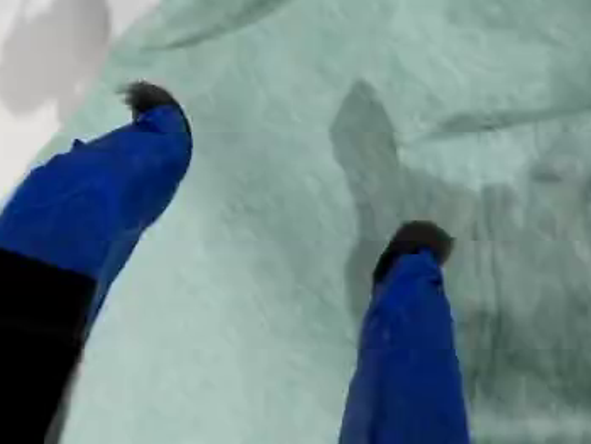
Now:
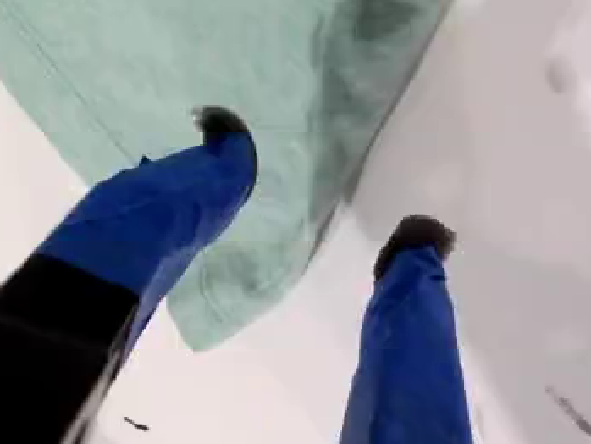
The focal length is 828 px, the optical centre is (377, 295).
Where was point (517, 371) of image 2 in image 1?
out of view
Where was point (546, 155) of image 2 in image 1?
out of view
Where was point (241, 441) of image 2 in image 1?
out of view
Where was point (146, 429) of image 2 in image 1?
out of view
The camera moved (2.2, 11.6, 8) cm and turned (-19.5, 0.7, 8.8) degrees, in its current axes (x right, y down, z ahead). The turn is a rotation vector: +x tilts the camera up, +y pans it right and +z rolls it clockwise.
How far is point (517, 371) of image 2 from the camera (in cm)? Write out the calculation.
In image 1: out of view, so can't triangulate
Depth ≈ 21.0 cm
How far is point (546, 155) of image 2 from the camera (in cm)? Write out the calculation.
In image 1: out of view, so can't triangulate
Depth ≈ 18.4 cm
